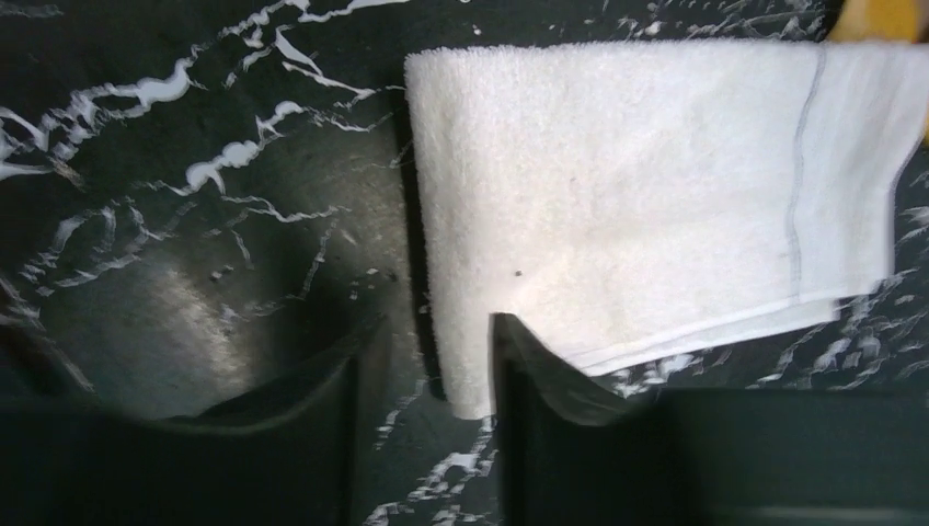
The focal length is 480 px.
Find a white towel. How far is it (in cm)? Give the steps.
Location: (660, 178)
Edges: (666, 43), (678, 352)
Span in the image = √((678 - 666)² + (352 - 43)²) = 309 px
Physical span ≈ 15.9 cm
Depth = focal length · physical span / span in the image = 480 · 15.9 / 309 = 24.7 cm
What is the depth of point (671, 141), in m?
0.235
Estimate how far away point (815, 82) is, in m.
0.254
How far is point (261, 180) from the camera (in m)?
0.190
